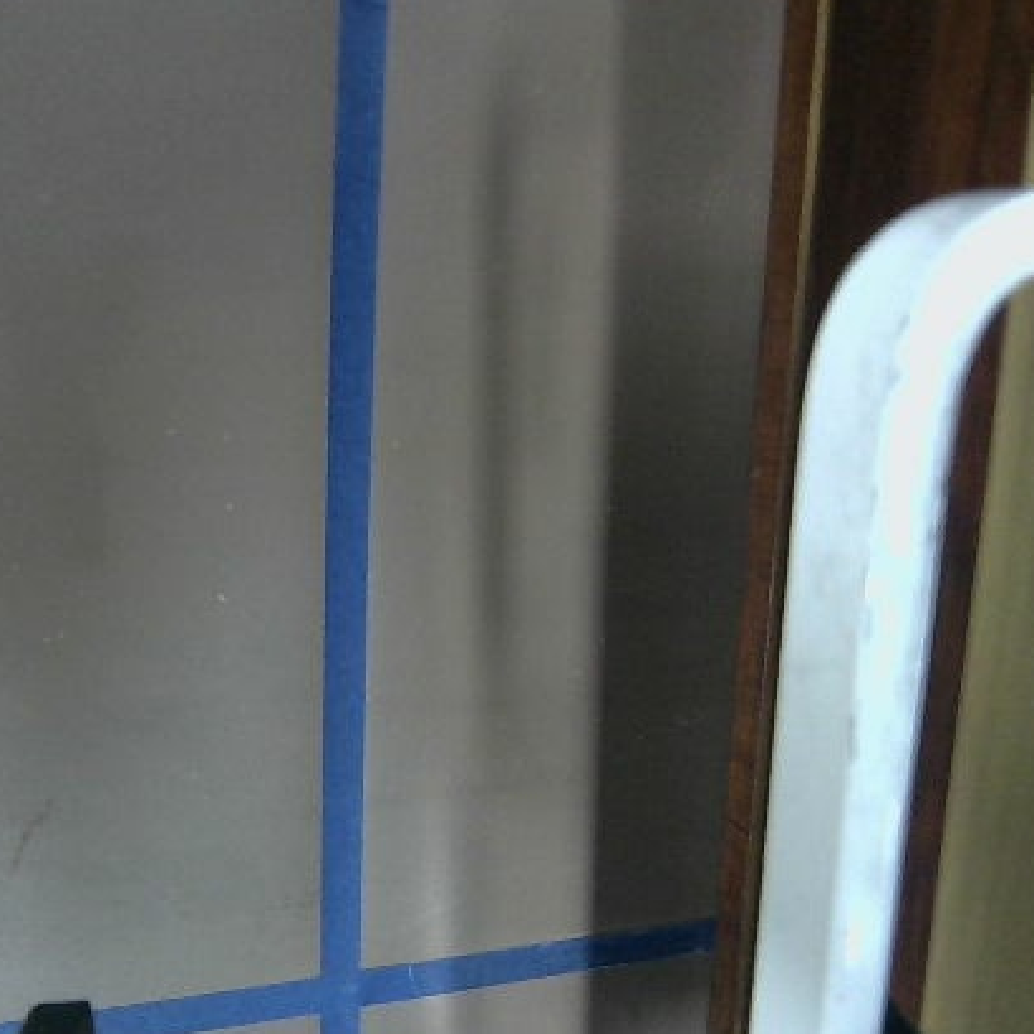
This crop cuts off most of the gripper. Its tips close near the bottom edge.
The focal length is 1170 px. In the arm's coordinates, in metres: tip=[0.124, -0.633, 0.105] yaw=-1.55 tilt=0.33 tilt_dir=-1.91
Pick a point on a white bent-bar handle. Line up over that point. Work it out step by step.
White bent-bar handle: pixel (919, 293)
Going straight down, the gripper lands at: (260, 756)
Error right in the picture ≈ 0.048 m
Error up in the picture ≈ 0.095 m
Picture right, in the arm's axes = (cos(yaw), sin(yaw)) = (cos(-1.55), sin(-1.55)) = (0.021, -1.000)
Picture up, in the arm's axes = (-sin(yaw), cos(yaw)) = (1.000, 0.021)
Move = error right × picture right + error up × picture up = 0.048 × (0.021, -1.000) + 0.095 × (1.000, 0.021) = (0.096, -0.046) m
New position = tip + move = (0.124, -0.633) + (0.096, -0.046) = (0.220, -0.679) m
Length of the move = √(0.096² + (-0.046)²) = 0.106 m
Already lined up (within 0.02 m)? 0.106 ≥ 0.02, so no
